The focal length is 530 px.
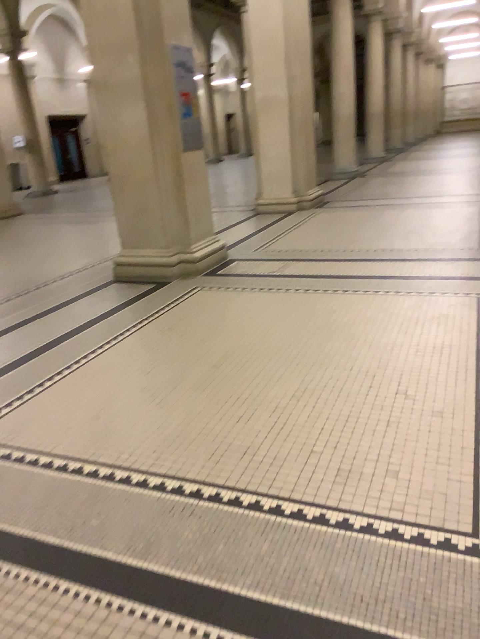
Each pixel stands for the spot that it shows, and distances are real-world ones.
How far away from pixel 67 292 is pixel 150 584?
12.3 feet

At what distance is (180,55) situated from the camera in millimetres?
4848

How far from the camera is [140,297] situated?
15.2ft

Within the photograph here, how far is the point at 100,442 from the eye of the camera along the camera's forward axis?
7.96 feet

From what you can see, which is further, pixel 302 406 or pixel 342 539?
pixel 302 406

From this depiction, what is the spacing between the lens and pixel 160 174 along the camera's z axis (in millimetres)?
4949

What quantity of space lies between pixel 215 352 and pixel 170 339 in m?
0.43

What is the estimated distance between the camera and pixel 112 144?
4.85 m

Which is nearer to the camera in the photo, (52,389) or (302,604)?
(302,604)

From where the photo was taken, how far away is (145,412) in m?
2.67

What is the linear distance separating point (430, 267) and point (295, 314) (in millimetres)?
1533

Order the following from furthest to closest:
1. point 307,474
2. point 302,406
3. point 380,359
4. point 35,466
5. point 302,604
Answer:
point 380,359, point 302,406, point 35,466, point 307,474, point 302,604

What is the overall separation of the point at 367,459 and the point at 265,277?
293 cm

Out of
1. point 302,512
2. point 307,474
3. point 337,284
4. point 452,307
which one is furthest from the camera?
point 337,284

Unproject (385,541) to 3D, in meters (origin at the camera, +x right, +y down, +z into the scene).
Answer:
(0.47, 0.73, 1.68)

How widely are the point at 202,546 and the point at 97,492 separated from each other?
1.83 feet

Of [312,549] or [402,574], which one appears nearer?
[402,574]

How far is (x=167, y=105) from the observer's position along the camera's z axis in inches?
189

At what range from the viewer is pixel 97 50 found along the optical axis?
15.1 feet

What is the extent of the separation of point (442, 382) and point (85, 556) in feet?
6.06

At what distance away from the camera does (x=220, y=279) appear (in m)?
4.91

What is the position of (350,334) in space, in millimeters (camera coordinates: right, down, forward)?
(709, 141, 3369)

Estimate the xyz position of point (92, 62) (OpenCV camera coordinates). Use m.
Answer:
(-1.30, -2.23, 4.70)
